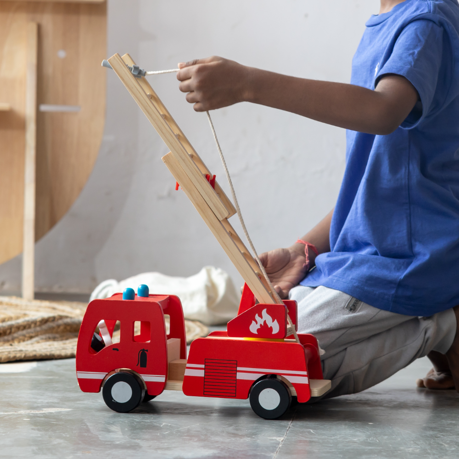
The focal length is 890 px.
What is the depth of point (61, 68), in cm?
220.5
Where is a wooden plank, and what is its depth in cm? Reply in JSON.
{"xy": [31, 165], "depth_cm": 214.0}
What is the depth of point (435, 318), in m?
1.144
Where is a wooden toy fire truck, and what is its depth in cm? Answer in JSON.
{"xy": [216, 354], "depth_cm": 104.5}
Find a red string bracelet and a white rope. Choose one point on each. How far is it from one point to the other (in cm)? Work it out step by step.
Red string bracelet: at (306, 252), depth: about 125.7 cm
White rope: at (237, 210), depth: about 105.0 cm
Gap in the image plane: about 11.3 cm
Depth gap = 125.7 - 105.0 = 20.7 cm
Total distance = sqrt(gap in the image plane^2 + depth gap^2) = sqrt(11.3^2 + 20.7^2) = 23.6 cm
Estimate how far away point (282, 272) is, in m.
1.251
